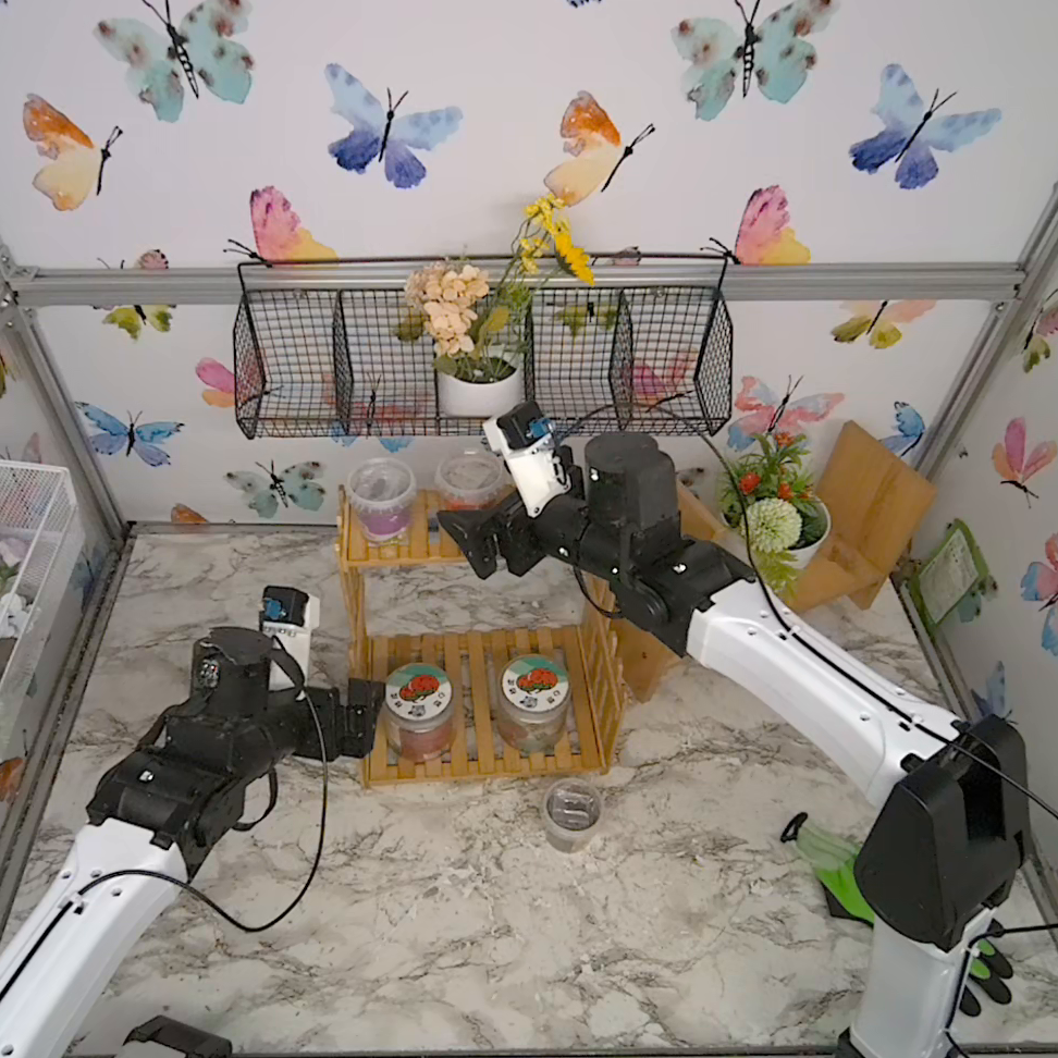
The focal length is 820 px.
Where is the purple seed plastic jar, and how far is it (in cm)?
(382, 490), 79.9 cm
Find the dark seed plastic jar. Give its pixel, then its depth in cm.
(573, 808), 88.8 cm
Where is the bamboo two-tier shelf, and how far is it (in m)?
(529, 701), 0.918 m
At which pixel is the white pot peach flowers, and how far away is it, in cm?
(477, 328), 87.8 cm
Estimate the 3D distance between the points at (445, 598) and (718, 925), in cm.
54.0
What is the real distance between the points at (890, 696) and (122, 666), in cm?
91.4
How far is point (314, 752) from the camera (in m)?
0.704
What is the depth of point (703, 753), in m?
1.000
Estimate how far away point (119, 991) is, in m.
0.827
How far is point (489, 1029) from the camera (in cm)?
80.6
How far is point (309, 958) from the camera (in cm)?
84.7
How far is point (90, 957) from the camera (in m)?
0.461
